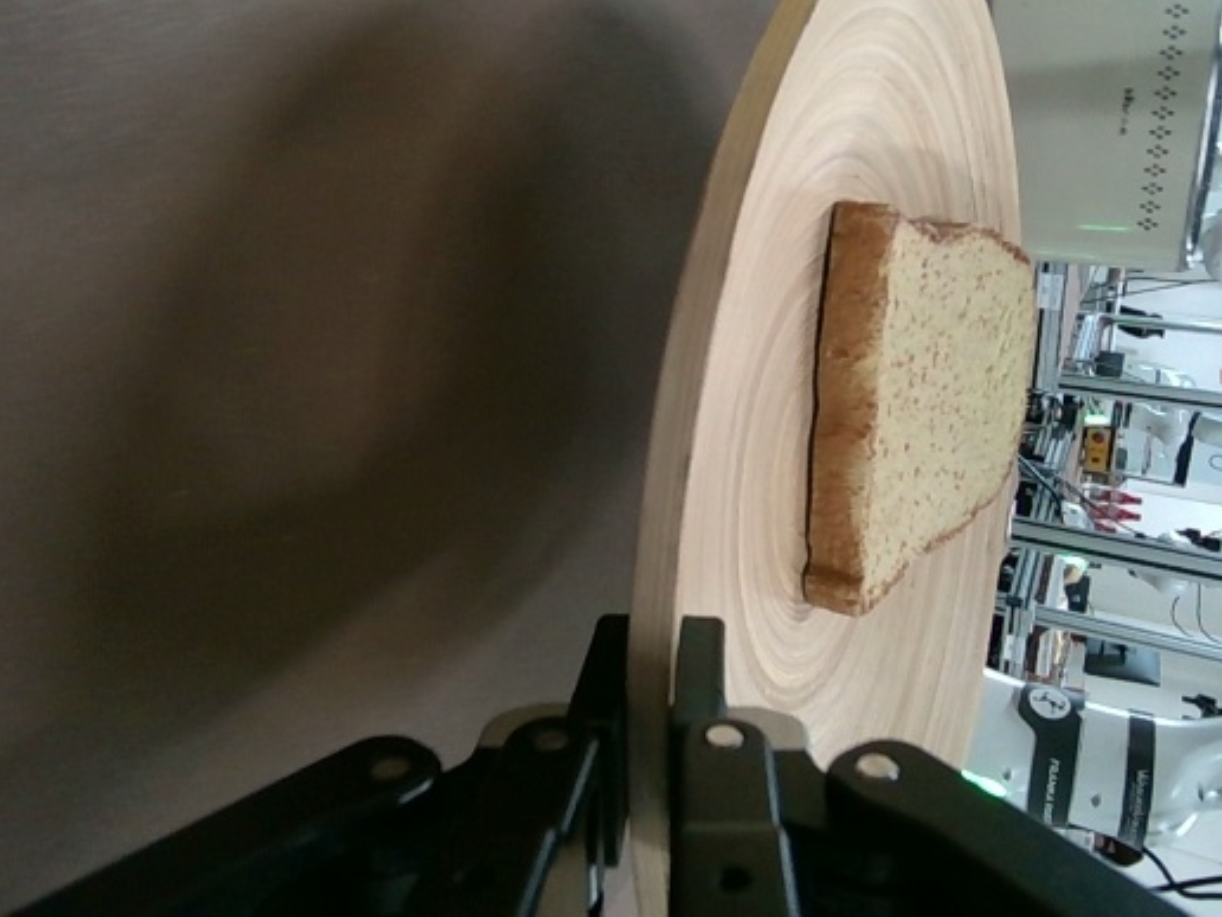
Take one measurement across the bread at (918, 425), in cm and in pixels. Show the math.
Actual size ≈ 9.9 cm
Edges: (907, 567), (935, 224)
Size in pixels = √((935 − 907)² + (567 − 224)²) = 344 px
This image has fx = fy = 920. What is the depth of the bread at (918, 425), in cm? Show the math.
Distance from the camera = focal length × actual size / size in pixels = 920 × 9.9 / 344 = 26.5 cm
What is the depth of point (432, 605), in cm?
21.6
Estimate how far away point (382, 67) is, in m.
0.183
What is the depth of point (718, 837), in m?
0.092
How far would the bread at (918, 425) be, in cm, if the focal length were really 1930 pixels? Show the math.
Distance from the camera = focal length × actual size / size in pixels = 1930 × 9.9 / 344 = 55.5 cm
